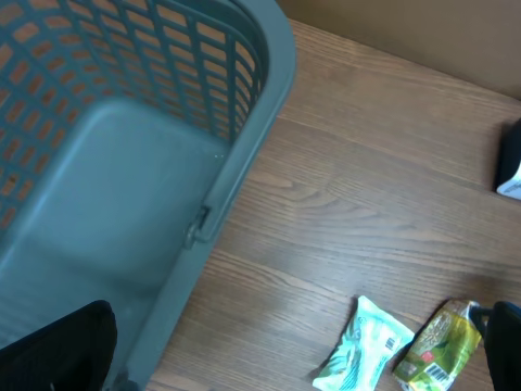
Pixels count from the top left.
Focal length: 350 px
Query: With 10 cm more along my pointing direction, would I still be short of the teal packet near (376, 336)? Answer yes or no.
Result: yes
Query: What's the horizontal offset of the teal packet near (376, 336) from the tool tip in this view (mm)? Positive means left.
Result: -99
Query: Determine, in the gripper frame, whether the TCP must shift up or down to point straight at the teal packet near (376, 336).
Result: down
